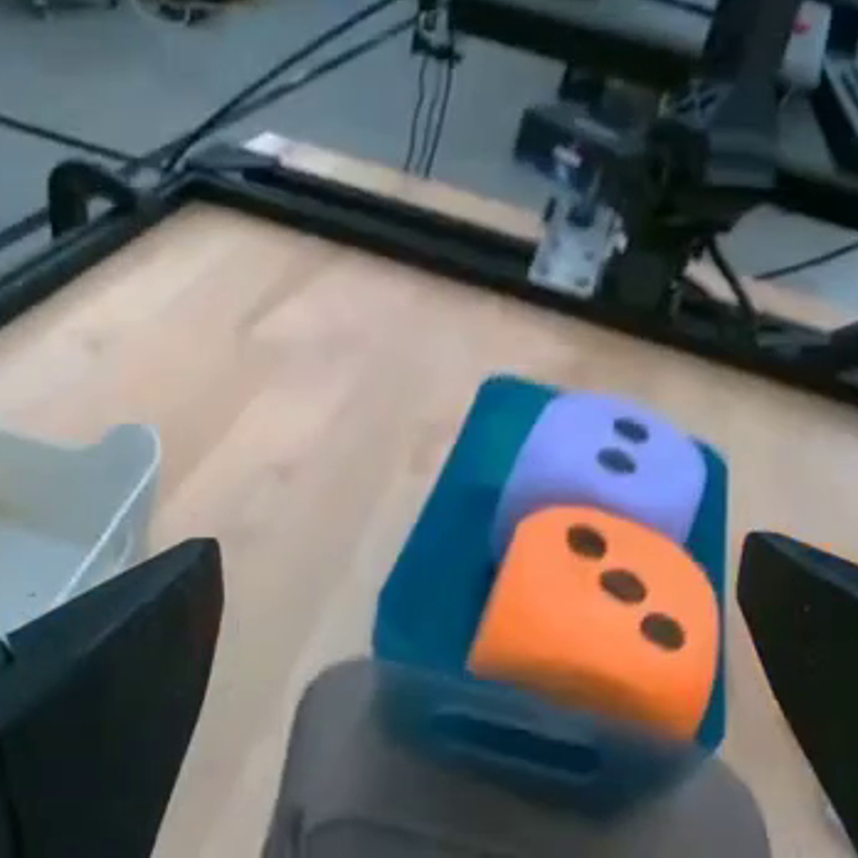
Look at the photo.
The three-part move needed to put the fingertips on the orange die located at (x=597, y=634) is 2 inches to the right, 4 inches down and 5 inches forward.
The horizontal offset in the image from the tool tip to the purple die located at (x=607, y=459) is 3 inches to the right.
